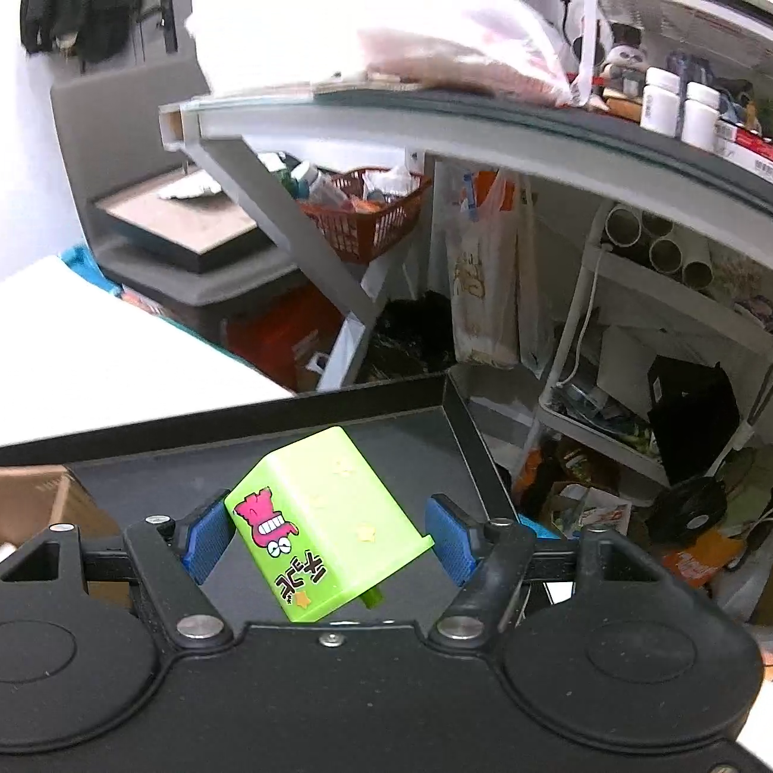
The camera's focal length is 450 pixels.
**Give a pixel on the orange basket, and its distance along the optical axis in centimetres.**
[365, 220], 50 centimetres

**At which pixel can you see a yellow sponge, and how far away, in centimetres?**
I can't spot any yellow sponge.

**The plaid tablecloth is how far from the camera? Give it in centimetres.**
No plaid tablecloth in view, so I can't say.

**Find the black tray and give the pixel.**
[377, 417]

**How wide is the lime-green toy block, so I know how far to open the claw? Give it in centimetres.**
Just about 4 centimetres.

